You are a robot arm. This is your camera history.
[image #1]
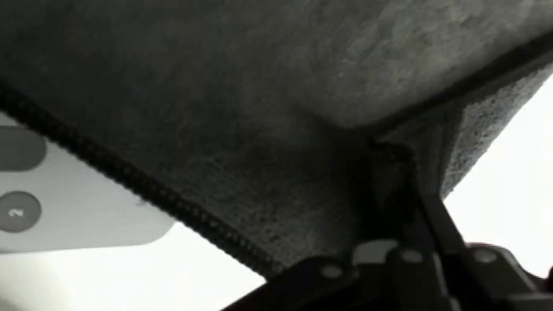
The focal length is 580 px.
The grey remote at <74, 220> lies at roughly 7.0in from the camera.
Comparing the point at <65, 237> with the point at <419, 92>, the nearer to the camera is the point at <65, 237>.
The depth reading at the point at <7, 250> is 6.8in.
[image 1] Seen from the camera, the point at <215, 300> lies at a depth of 8.5in.
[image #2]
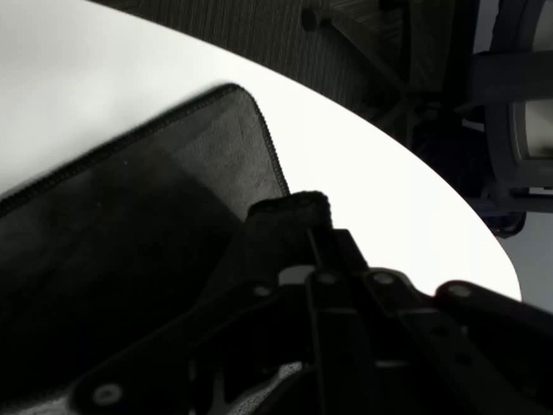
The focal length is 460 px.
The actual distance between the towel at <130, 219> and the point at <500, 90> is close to 35.6in.
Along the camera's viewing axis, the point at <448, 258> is 18.3in out.
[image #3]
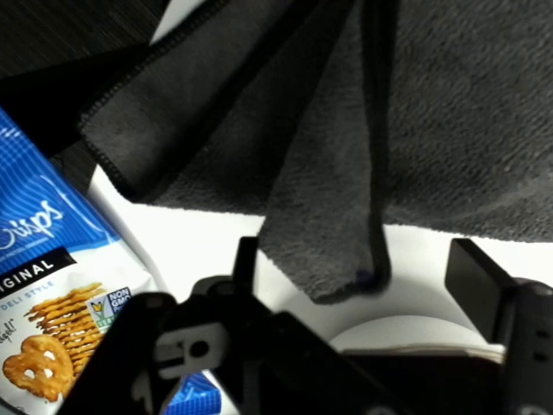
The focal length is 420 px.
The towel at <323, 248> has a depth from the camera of 6.4in.
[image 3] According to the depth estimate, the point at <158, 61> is 6.4in from the camera.
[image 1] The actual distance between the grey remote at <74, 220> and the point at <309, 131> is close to 3.2in.
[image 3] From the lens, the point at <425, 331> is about 8.1in away.
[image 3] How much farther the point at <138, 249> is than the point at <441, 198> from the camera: 1.7in.
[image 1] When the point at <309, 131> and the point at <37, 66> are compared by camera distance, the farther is the point at <309, 131>.
